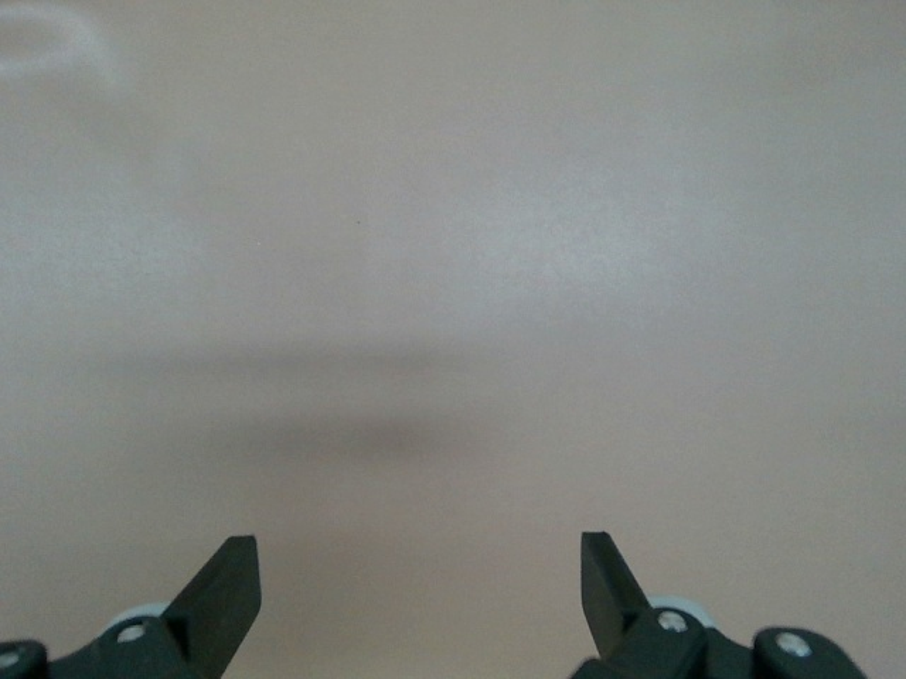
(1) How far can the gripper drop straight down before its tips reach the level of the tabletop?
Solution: approximately 44.6 centimeters
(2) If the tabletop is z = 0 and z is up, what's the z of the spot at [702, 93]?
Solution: approximately 0.0 centimeters
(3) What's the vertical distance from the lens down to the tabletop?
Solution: approximately 60.2 centimeters
